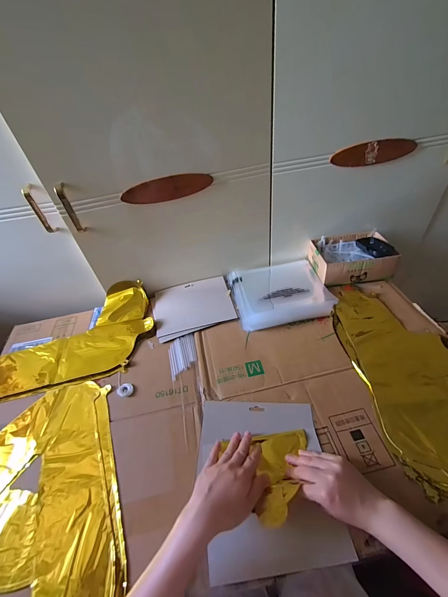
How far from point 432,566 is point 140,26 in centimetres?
98.2

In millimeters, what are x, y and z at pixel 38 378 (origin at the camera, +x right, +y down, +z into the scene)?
(-408, 176, 590)

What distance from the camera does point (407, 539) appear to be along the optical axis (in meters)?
0.326

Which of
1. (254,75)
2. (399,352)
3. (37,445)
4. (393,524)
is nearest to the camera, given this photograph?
(393,524)

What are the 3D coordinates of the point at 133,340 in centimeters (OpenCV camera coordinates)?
(-21.3, 9.8, 63.1)

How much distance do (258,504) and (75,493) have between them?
291 mm

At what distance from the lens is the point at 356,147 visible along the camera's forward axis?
59.2 cm

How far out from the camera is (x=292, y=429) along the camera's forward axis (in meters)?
0.466

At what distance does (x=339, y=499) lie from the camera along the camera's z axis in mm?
352

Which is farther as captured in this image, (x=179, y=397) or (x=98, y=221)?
(x=98, y=221)

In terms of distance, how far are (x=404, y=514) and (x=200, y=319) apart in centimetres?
48.9

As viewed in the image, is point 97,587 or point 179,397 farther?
point 179,397

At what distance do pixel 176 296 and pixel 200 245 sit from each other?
0.153 m

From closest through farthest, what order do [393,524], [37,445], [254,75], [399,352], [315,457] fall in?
[393,524], [315,457], [37,445], [399,352], [254,75]

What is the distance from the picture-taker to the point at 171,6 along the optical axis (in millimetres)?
539

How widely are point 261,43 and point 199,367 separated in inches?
28.15

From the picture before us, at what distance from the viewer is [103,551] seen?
379mm

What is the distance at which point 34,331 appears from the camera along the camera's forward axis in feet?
2.319

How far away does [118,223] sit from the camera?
624mm

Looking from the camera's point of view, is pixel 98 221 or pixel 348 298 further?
pixel 348 298

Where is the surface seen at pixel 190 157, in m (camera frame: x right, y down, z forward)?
(-0.088, -0.373, 0.710)

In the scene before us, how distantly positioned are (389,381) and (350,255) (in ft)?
1.137

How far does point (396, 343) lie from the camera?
0.561 metres
